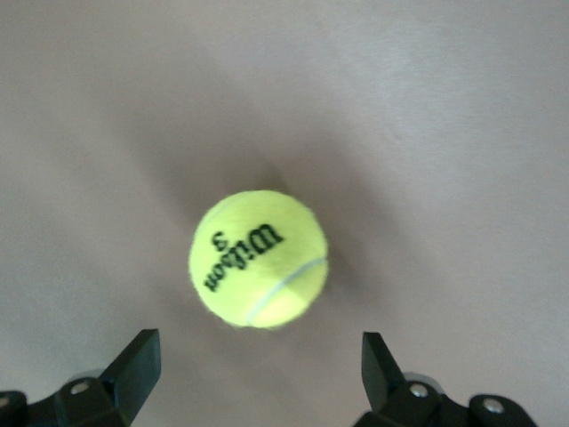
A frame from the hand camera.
Prompt: How much jaw opening does the yellow-green tennis ball require?
Response: 0.062 metres

